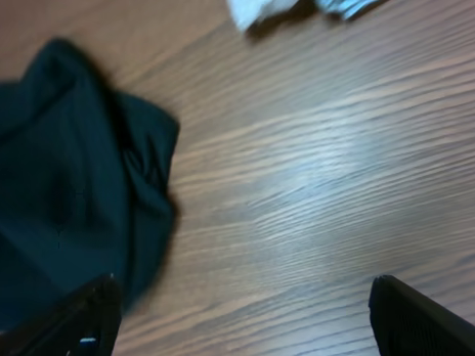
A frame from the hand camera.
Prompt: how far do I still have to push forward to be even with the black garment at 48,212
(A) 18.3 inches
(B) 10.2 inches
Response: (B)

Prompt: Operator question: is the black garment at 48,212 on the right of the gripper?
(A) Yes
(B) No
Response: (B)

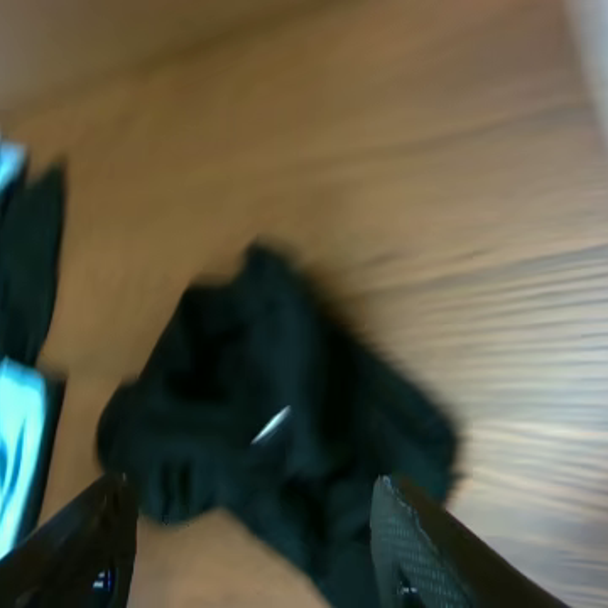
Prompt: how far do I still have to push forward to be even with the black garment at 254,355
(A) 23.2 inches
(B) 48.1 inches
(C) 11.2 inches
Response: (C)

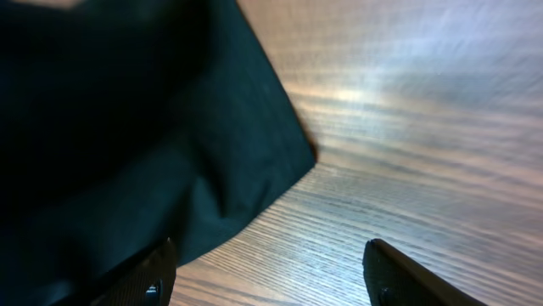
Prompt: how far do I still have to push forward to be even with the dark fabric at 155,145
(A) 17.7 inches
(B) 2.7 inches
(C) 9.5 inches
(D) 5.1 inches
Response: (D)

